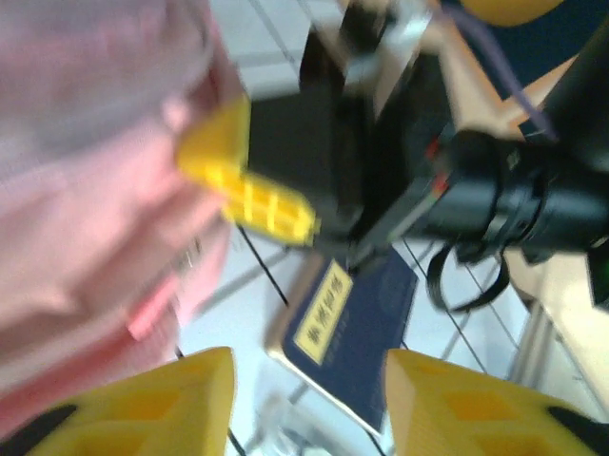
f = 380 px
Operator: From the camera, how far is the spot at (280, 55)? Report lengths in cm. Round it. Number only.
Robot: 46
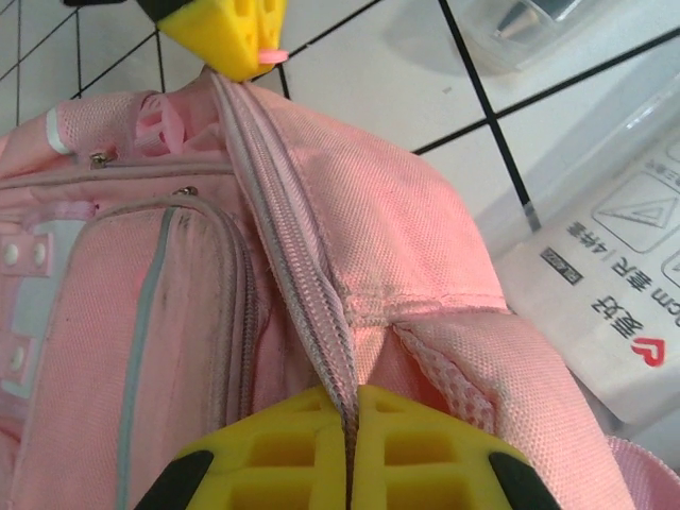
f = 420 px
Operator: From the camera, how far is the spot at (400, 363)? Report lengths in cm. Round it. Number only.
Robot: 10
